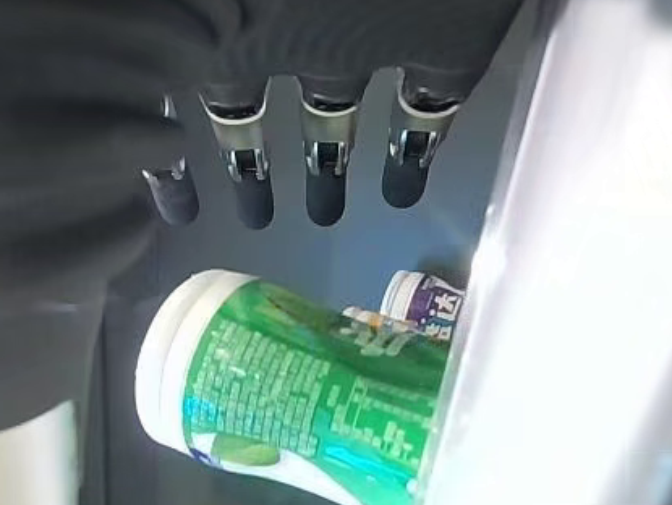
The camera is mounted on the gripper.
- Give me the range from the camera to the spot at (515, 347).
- Close to 4 inches.
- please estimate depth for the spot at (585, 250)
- It's roughly 4 inches from the lens.
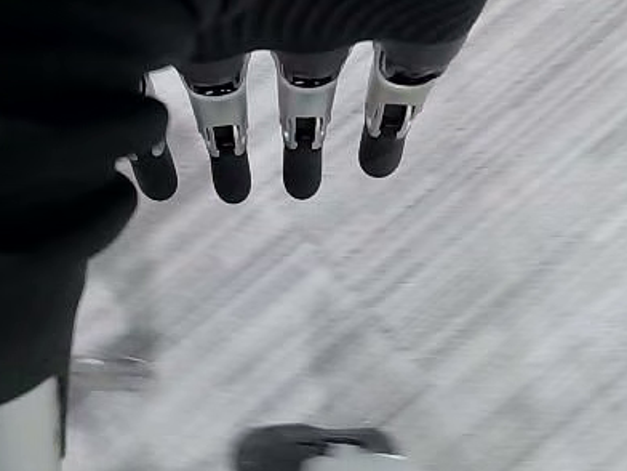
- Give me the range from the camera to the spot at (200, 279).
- Close to 23 inches.
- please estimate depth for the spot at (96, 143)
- It's roughly 2 inches from the lens.
